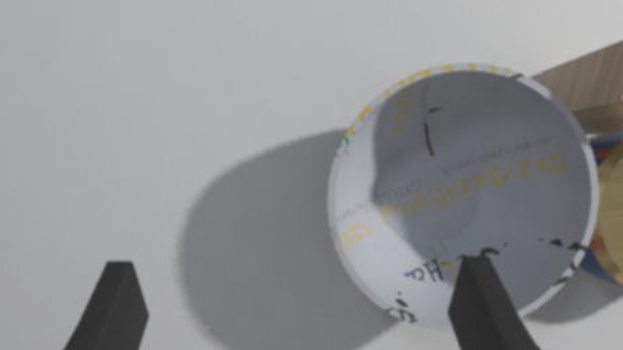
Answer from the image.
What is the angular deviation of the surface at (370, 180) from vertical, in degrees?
about 52 deg
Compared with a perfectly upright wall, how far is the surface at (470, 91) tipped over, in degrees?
about 21 deg
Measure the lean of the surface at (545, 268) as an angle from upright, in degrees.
about 7 deg
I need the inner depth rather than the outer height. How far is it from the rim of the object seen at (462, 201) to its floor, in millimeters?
about 49 mm
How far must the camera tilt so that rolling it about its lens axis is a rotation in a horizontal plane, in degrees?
about 2 deg
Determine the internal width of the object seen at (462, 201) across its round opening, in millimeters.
about 108 mm
